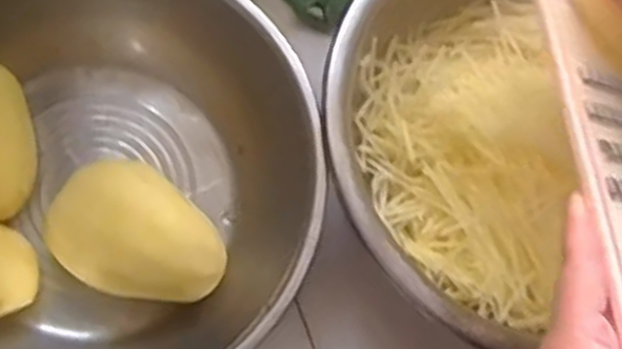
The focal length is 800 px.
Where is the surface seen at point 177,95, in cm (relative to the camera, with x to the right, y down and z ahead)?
(-9.0, -5.3, 52.9)

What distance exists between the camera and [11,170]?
0.47m

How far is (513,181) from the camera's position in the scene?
0.47 metres

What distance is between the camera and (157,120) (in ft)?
1.73

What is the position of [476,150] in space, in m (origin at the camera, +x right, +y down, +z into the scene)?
(0.096, -0.015, 0.484)

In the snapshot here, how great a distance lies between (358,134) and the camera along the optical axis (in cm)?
51.8

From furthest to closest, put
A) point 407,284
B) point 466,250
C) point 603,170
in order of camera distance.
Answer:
point 466,250
point 407,284
point 603,170

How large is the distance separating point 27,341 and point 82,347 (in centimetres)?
3.7

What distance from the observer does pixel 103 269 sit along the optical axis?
0.45 metres

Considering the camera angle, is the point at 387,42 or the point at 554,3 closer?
the point at 554,3

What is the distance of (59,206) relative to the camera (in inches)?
17.78

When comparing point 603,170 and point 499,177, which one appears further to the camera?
point 499,177

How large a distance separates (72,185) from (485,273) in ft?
0.81

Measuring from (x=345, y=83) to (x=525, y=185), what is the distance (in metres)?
0.12

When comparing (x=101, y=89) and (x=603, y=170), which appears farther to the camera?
(x=101, y=89)

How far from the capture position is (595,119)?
1.283 ft

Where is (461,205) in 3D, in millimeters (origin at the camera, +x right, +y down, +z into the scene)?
(88, 18, 487)

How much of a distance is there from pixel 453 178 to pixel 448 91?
2.16 inches

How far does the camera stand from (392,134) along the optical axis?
0.52 meters

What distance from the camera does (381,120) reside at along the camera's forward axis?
51.9cm

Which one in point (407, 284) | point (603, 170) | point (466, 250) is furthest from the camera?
point (466, 250)

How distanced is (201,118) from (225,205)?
2.42 inches
